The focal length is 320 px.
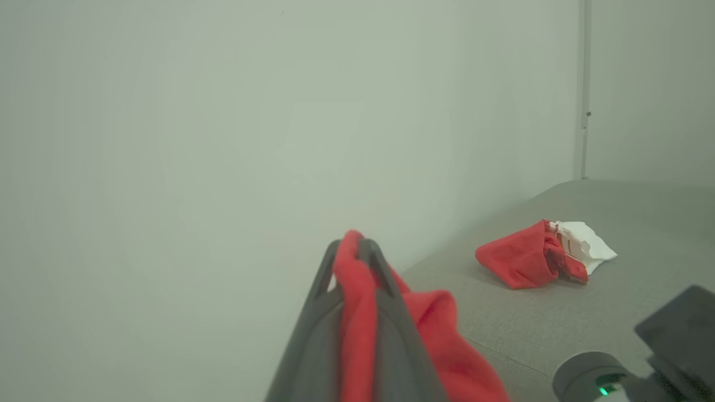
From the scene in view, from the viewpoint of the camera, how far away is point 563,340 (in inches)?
16.82

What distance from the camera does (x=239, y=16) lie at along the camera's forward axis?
1.743ft

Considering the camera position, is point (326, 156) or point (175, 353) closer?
point (175, 353)

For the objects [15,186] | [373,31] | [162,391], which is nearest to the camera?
[15,186]

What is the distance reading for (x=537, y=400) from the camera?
0.375 metres

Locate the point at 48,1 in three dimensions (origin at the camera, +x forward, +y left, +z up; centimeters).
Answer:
(38.5, 38.0, 24.7)

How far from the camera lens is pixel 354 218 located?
0.747m

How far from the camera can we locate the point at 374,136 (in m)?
0.746

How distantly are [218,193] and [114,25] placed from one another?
0.268 m

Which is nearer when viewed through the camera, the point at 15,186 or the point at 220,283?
the point at 15,186

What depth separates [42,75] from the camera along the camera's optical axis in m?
0.391

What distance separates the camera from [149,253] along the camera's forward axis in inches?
19.31

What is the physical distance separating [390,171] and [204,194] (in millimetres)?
431

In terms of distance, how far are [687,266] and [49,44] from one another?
1003 millimetres

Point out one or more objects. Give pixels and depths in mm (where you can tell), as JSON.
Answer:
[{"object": "thin vertical strip", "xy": [584, 73]}, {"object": "grey sofa", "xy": [647, 224]}, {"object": "red garment", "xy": [456, 363]}, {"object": "dark block", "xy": [706, 342]}, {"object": "grey cylinder", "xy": [584, 382]}, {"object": "plain pale wall", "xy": [168, 139], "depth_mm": 492}]

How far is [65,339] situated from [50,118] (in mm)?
307

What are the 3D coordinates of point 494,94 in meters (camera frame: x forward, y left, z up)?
(0.990, -0.418, 0.324)

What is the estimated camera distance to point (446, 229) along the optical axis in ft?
3.217
